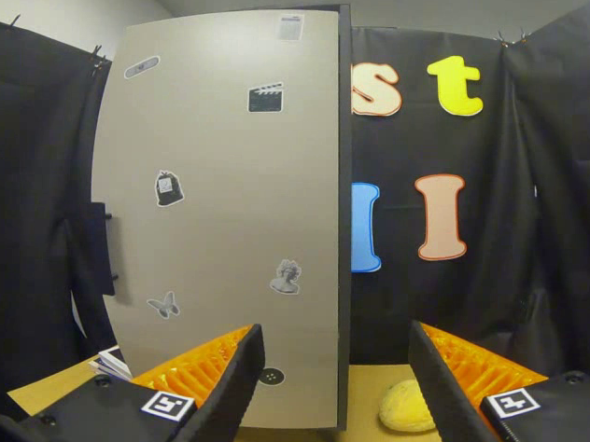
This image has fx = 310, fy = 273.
1. What is the distance between the camera and the spot at pixel (231, 184)?
roughly 41.6 cm
2. Less than 60 cm between the lens and the spot at pixel (281, 369)? Write 1 for yes and 0 for no.
1
3. Estimate how far from the lens the spot at pixel (428, 135) is.
roughly 91.0 cm
4. From the viewpoint of this shot, is the spot at pixel (336, 147) under 70 cm away? Write 1 for yes and 0 for no.
1
5. Measure the spot at pixel (281, 369) to the spot at pixel (230, 283), straight line.
roughly 18.5 cm
6. what's the real distance the spot at pixel (231, 184) to the spot at pixel (336, 147)
roughly 15.8 cm
7. Is the spot at pixel (230, 283) farther from the camera than the spot at pixel (393, 117)? Write 1 for yes and 0 for no.
0
